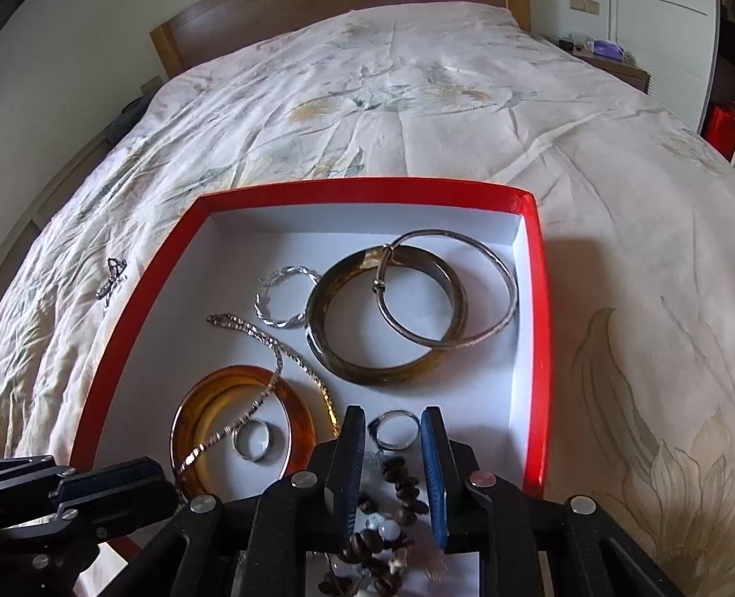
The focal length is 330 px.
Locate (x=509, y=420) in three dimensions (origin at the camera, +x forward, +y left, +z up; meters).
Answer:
(0.118, -0.057, -0.048)

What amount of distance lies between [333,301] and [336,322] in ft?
0.041

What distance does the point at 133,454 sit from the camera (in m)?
0.140

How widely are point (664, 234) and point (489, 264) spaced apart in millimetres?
119

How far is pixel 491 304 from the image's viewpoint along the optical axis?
0.148m

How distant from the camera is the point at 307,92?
447 millimetres

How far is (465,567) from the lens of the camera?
3.45 inches

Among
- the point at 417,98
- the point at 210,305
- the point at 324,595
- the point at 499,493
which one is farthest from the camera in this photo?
the point at 417,98

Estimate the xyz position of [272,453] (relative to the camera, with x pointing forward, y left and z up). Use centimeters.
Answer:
(12.9, 4.3, -6.7)

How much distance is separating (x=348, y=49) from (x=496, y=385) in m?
0.904

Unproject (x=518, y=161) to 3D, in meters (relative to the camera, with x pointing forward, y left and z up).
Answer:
(0.200, -0.102, 0.098)

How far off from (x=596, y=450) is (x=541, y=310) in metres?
0.062

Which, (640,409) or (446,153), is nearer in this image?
(640,409)

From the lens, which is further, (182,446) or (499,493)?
(182,446)

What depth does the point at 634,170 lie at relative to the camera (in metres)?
0.172

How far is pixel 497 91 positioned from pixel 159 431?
1.463 ft

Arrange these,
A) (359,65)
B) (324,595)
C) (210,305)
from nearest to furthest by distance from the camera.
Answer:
(324,595)
(210,305)
(359,65)

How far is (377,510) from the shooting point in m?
0.105

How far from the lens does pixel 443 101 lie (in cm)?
30.8

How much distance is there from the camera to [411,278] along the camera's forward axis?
0.540ft

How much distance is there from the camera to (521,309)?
0.457ft

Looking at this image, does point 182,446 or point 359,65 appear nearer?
point 182,446

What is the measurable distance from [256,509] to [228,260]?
17.4 cm
